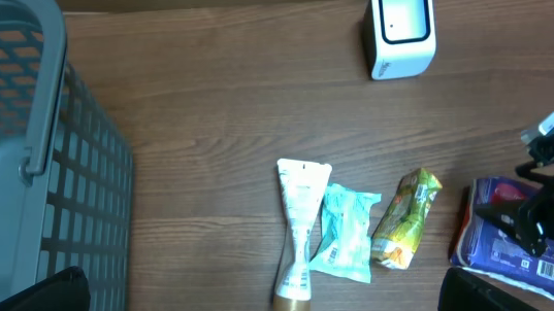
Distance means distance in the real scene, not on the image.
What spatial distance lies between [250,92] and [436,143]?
0.303 metres

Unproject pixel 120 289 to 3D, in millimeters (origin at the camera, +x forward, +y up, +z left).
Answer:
(399, -167, 195)

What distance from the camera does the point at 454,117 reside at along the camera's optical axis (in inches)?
21.34

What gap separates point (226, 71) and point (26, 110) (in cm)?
29.6

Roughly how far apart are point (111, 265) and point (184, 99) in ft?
0.925

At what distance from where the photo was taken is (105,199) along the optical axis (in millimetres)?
369

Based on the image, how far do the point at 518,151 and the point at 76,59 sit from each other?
73.5cm

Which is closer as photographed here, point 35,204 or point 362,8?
point 35,204

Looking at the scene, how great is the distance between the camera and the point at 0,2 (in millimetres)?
265

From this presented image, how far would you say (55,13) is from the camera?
25.7cm

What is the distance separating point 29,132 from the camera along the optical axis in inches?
8.90

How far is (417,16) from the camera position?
509mm

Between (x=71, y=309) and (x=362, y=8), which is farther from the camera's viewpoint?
(x=362, y=8)

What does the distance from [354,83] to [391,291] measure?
0.321 metres

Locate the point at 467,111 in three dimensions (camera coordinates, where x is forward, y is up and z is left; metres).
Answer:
(0.546, 0.069, -0.300)

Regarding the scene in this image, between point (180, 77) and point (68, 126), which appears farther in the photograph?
point (180, 77)

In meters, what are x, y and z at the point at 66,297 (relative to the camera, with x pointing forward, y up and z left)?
(0.082, -0.037, 0.054)

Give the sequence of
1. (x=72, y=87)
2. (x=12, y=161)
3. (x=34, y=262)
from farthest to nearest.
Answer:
(x=12, y=161) → (x=72, y=87) → (x=34, y=262)

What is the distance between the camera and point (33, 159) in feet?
0.719

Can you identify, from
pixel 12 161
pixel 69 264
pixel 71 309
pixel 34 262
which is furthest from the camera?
pixel 12 161

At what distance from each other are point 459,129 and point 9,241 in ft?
2.284

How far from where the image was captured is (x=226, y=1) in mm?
601

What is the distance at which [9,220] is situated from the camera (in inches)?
18.34
